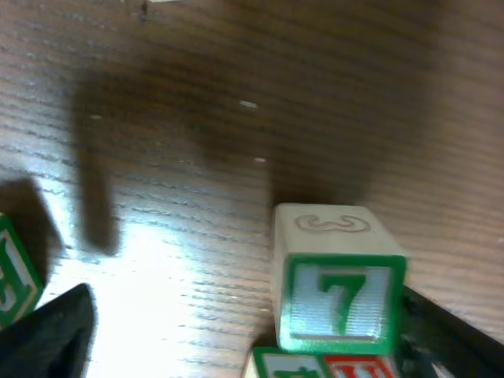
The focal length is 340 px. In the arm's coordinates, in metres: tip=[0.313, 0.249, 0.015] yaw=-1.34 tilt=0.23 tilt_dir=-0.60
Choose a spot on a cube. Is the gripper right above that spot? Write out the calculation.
Cube: at (339, 260)
Spot straight below the gripper: (220, 266)
Error right in the picture: about 0.025 m
Error up in the picture: about 0.019 m
Picture right, in the arm's axes = (cos(yaw), sin(yaw)) = (cos(-1.34), sin(-1.34)) = (0.229, -0.973)
Picture up, in the arm's axes = (-sin(yaw), cos(yaw)) = (0.973, 0.229)
Move = error right * picture right + error up * picture up = 0.025 * (0.229, -0.973) + 0.019 * (0.973, 0.229) = (0.024, -0.020) m
Goal = tip + move = (0.313, 0.249) + (0.024, -0.020) = (0.337, 0.229) m
Distance to move = sqrt(0.024^2 + (-0.020)^2) = 0.031 m
Lined up (within 0.02 m)? 0.031 >= 0.02, so no
